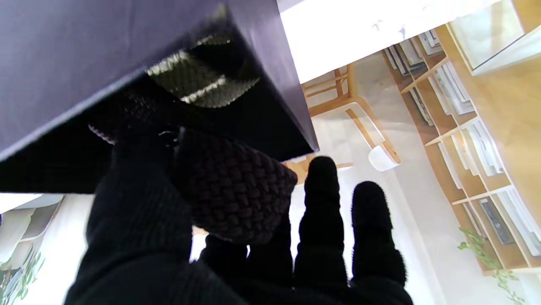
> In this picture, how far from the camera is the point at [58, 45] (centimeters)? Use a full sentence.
The point at [58, 45] lies at roughly 6.9 cm from the camera.
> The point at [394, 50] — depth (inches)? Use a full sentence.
The point at [394, 50] appears at a camera distance of 18.9 in.
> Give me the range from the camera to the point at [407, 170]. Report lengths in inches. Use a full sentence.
The depth of the point at [407, 170] is 16.5 in.
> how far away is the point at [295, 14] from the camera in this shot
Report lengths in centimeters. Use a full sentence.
From the viewpoint of this photo, the point at [295, 14] is 22.6 cm away.
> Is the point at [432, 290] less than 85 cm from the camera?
Yes.
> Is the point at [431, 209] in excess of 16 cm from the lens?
Yes.
